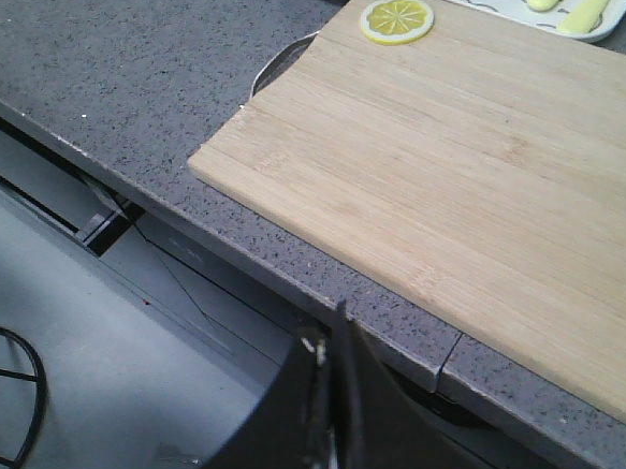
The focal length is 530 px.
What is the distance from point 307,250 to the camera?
1.107 ft

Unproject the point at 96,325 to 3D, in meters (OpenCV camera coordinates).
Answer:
(-0.527, 0.221, 1.306)

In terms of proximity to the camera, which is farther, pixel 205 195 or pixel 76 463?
pixel 76 463

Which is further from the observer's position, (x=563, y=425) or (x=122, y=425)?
(x=122, y=425)

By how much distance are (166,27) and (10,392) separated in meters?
1.094

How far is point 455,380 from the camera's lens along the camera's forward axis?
0.286 m

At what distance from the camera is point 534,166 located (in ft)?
1.084

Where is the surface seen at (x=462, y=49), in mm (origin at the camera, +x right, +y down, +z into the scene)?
(112, -139, 395)

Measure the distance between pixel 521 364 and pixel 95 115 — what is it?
1.191 feet

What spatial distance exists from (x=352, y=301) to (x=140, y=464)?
0.988m

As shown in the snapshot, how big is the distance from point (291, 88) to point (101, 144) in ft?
0.505

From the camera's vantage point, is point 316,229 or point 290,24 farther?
point 290,24

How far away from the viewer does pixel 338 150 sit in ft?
1.176

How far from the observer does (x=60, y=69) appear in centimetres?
46.9

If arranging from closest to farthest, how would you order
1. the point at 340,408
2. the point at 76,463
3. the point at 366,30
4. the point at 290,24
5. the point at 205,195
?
the point at 340,408 → the point at 205,195 → the point at 366,30 → the point at 290,24 → the point at 76,463

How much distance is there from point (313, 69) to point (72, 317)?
1.146 meters

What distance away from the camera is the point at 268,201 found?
34.5 centimetres

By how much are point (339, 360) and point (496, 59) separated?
13.79 inches

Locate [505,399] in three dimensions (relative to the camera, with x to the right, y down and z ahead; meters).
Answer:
(0.099, 0.085, 0.276)

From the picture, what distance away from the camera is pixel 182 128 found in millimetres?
410

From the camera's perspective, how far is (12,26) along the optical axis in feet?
1.687

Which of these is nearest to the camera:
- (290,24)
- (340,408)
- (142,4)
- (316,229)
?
(340,408)

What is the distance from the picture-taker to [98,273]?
1.384 metres
